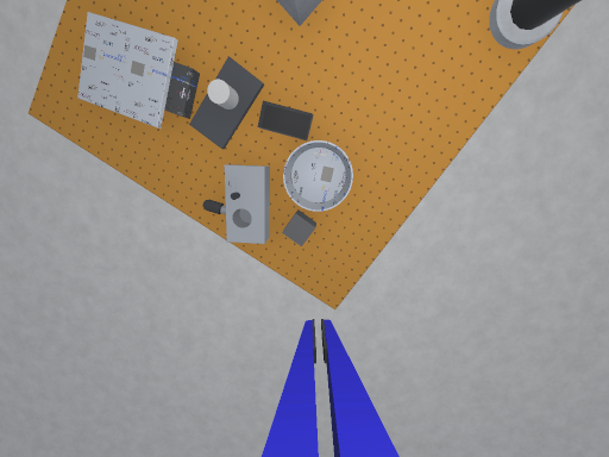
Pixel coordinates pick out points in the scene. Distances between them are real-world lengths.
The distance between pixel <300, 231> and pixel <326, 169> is 4.5 inches.
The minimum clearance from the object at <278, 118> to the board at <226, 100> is 0.7 inches.
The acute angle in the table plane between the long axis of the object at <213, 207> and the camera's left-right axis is 17°.
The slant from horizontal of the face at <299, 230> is 0°.
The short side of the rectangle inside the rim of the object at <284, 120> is 1.5 inches.
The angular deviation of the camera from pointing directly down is 14°.
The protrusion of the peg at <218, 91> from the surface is 1.7 inches.
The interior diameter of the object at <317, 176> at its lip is 4.1 inches.
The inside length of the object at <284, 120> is 3.1 inches.
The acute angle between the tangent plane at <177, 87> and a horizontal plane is 0°.
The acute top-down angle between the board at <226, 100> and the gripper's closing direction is 51°.
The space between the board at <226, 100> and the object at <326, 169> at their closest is 4.2 inches.
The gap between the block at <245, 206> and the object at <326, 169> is 1.2 inches.
